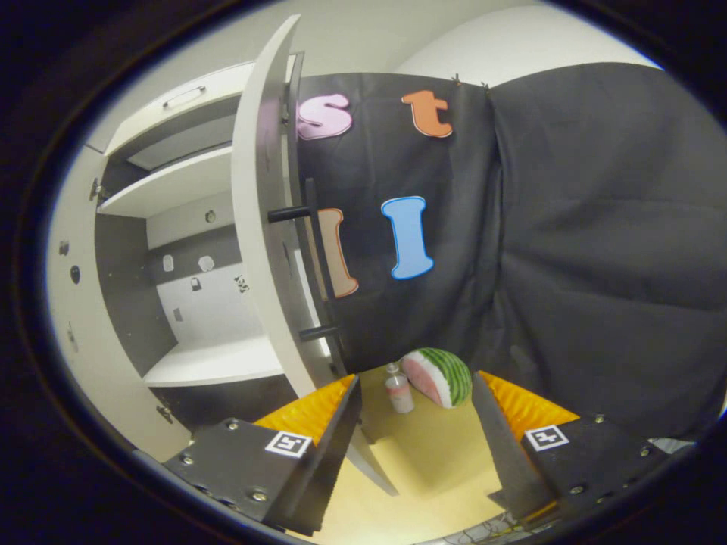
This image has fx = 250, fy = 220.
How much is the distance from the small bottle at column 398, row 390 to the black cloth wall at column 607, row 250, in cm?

66.9 cm or so.

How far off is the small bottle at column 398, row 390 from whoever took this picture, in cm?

It's 53.2 cm away.

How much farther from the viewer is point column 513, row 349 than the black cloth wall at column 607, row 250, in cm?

42.4 cm farther.

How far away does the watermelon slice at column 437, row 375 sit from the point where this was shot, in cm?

It's about 52.8 cm away.

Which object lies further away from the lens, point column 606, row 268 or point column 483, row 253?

Point column 483, row 253 is the farther one.

